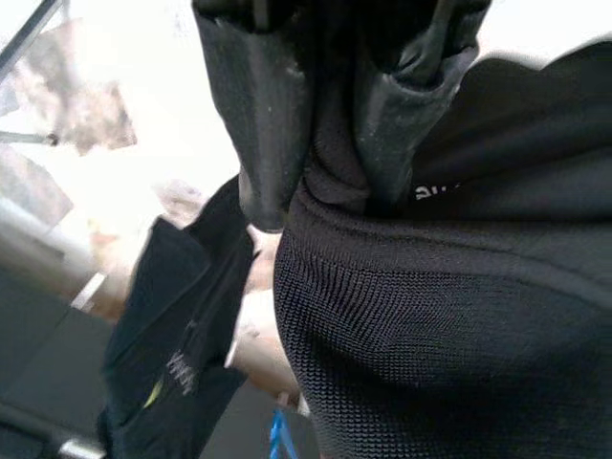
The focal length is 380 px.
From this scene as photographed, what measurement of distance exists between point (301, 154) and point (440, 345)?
5.4 centimetres

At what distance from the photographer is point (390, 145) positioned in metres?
0.063

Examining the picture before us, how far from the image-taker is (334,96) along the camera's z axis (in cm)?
6.3

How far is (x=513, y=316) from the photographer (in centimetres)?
8.8

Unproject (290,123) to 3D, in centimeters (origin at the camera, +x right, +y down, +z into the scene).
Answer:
(-0.3, -1.8, 6.1)

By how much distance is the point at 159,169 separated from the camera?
1051mm

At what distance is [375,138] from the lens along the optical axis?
62mm

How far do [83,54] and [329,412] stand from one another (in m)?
1.042

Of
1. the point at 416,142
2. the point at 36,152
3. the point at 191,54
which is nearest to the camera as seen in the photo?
the point at 416,142

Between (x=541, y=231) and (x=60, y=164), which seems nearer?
(x=541, y=231)

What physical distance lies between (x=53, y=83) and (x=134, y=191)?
0.335 meters

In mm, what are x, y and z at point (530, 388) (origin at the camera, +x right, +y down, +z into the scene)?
(50, 34, 84)

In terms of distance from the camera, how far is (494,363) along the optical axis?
8.7cm

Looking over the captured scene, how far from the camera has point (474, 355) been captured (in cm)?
8.7

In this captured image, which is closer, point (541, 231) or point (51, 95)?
point (541, 231)

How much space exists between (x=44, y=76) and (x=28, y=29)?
0.649ft

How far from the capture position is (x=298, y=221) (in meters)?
0.081

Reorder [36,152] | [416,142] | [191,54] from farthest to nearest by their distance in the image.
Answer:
1. [36,152]
2. [191,54]
3. [416,142]

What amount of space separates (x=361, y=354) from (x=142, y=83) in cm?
97.6

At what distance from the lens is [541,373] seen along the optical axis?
8.6 centimetres

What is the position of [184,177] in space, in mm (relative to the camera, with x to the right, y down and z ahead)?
(-339, -169, 1056)

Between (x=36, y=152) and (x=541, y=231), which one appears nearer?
(x=541, y=231)

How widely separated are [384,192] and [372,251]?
0.013m
